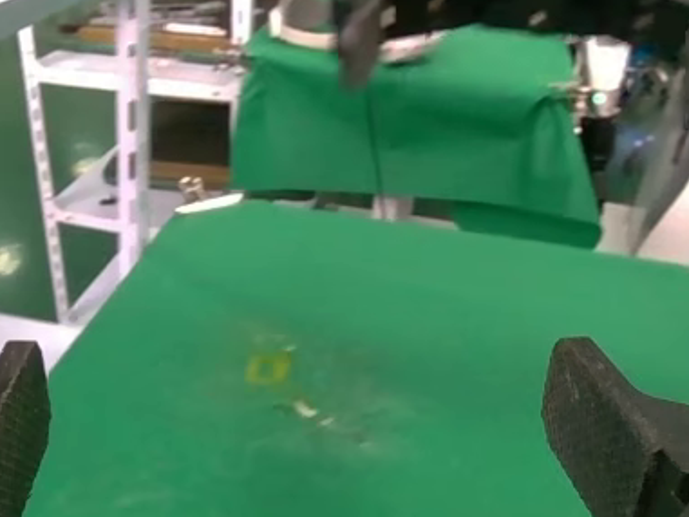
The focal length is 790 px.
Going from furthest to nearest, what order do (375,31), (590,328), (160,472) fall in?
(590,328), (160,472), (375,31)

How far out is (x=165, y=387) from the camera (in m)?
0.600

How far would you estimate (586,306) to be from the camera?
0.782 m

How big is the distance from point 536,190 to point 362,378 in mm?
943

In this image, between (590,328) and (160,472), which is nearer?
(160,472)

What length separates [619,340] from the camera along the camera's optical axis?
2.419 ft

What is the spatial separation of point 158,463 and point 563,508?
0.916ft

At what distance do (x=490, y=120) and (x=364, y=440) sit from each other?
104.1 cm

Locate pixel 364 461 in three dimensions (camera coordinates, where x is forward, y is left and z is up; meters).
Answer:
(0.561, -0.013, -0.146)

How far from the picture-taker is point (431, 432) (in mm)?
599

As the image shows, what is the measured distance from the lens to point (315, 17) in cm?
165.2

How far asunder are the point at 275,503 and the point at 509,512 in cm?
15.8

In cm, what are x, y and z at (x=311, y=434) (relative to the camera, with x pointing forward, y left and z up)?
(57.8, 2.6, -13.1)

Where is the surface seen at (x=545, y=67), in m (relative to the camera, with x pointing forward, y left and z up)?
(1.565, -0.367, 0.354)

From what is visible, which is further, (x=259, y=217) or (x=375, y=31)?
(x=259, y=217)

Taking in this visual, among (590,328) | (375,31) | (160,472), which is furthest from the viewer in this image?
(590,328)

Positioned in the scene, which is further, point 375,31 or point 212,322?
point 212,322

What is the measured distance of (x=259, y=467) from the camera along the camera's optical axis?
1.771 feet

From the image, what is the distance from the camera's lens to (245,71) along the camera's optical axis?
1645 millimetres

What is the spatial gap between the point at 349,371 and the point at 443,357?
0.285ft

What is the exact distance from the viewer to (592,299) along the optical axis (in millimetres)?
797

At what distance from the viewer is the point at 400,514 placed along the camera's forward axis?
52.2cm

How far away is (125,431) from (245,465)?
0.091m
